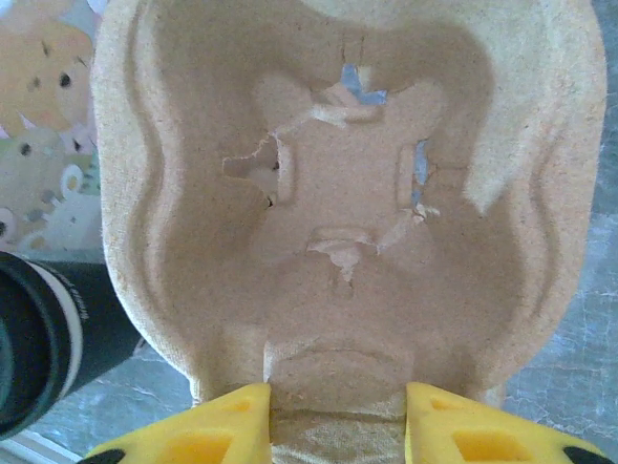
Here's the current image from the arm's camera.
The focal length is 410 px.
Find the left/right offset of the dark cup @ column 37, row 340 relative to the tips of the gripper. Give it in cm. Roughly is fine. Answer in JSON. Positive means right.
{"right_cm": -13}
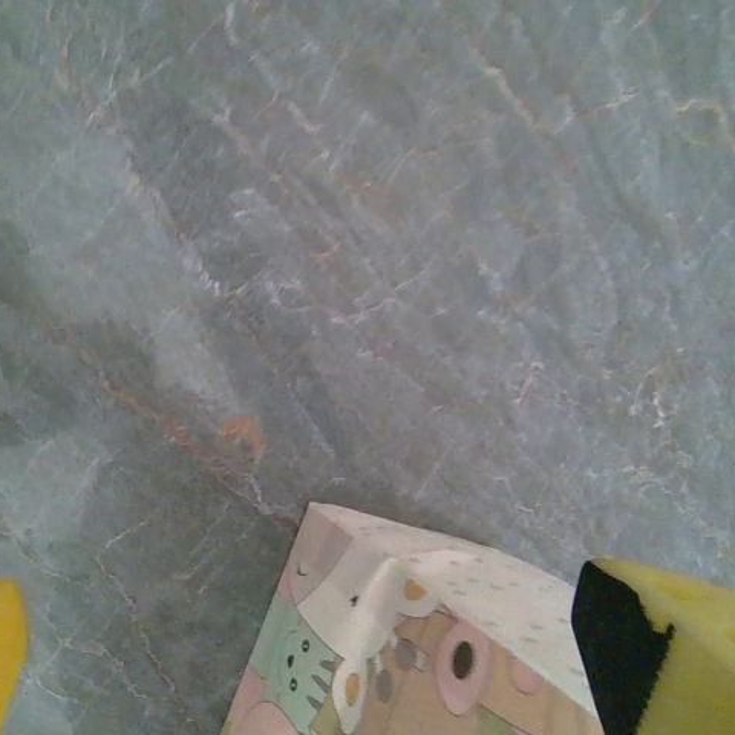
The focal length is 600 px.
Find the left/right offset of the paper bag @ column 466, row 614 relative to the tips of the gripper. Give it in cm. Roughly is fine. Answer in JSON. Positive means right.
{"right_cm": 4}
